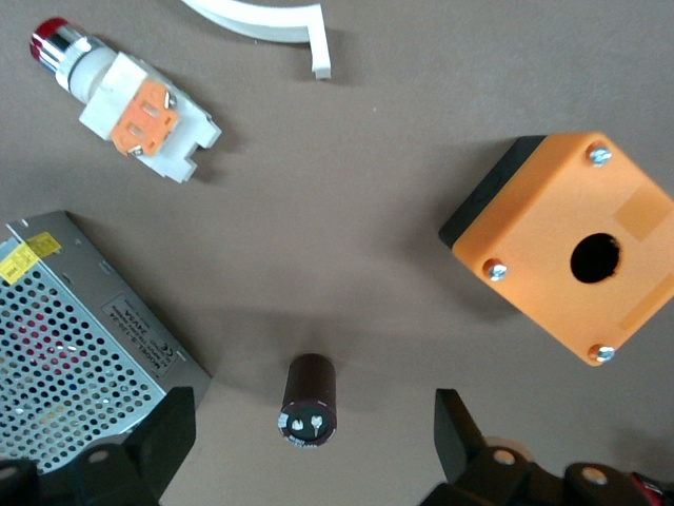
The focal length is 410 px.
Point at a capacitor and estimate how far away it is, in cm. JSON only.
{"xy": [308, 419], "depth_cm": 20.4}
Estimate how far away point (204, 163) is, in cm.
21.4
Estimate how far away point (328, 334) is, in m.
0.242
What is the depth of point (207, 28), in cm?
19.7
